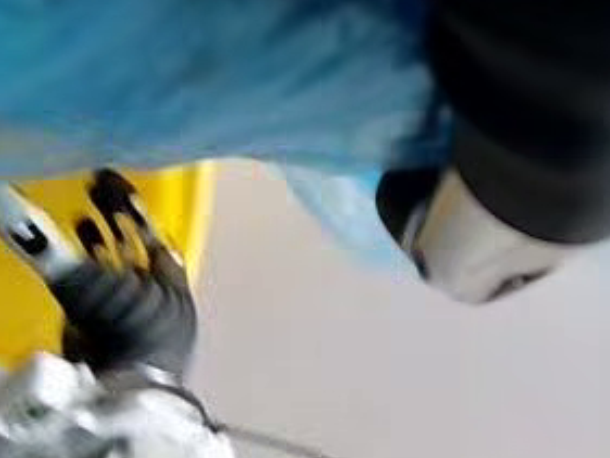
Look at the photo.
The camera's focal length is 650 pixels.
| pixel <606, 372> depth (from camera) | 0.413 meters |
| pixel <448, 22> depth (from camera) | 0.062 meters |
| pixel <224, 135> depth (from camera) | 0.093 meters |
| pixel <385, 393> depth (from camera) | 0.459 meters |
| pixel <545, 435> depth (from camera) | 0.460 meters |
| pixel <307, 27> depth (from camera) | 0.079 meters |
